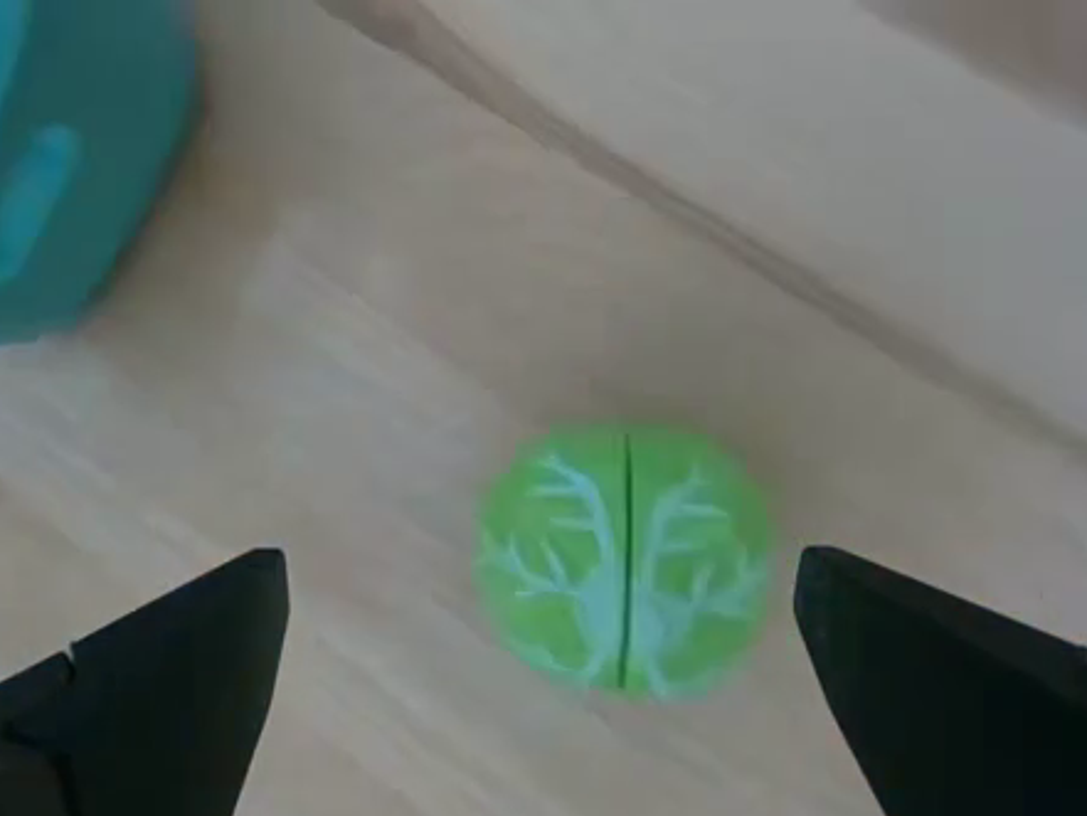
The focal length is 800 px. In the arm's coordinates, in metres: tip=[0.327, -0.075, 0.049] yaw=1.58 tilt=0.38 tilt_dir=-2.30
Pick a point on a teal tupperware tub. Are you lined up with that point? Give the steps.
Teal tupperware tub: pixel (30, 112)
Where the gripper would land: (564, 572)
Offset right in the picture: about -0.085 m
Offset up in the picture: about 0.072 m
Picture right, in the arm's axes = (cos(yaw), sin(yaw)) = (cos(1.58), sin(1.58)) = (-0.009, 1.000)
Picture up, in the arm's axes = (-sin(yaw), cos(yaw)) = (-1.000, -0.009)
Move = offset right * picture right + offset up * picture up = -0.085 * (-0.009, 1.000) + 0.072 * (-1.000, -0.009) = (-0.071, -0.086) m
New position = tip + move = (0.327, -0.075) + (-0.071, -0.086) = (0.256, -0.161) m
Distance to move = sqrt((-0.071)^2 + (-0.086)^2) = 0.112 m
Lined up (within 0.02 m)? 0.112 >= 0.02, so no
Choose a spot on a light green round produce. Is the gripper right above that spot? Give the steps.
Light green round produce: pixel (627, 528)
Where the gripper would land: (564, 572)
Offset right in the picture: about 0.009 m
Offset up in the picture: about 0.007 m
Picture right, in the arm's axes = (cos(yaw), sin(yaw)) = (cos(1.58), sin(1.58)) = (-0.009, 1.000)
Picture up, in the arm's axes = (-sin(yaw), cos(yaw)) = (-1.000, -0.009)
Move = offset right * picture right + offset up * picture up = 0.009 * (-0.009, 1.000) + 0.007 * (-1.000, -0.009) = (-0.007, 0.009) m
New position = tip + move = (0.327, -0.075) + (-0.007, 0.009) = (0.320, -0.066) m
Distance to move = sqrt((-0.007)^2 + 0.009^2) = 0.011 m
Lined up (within 0.02 m)? 0.011 < 0.02, so yes
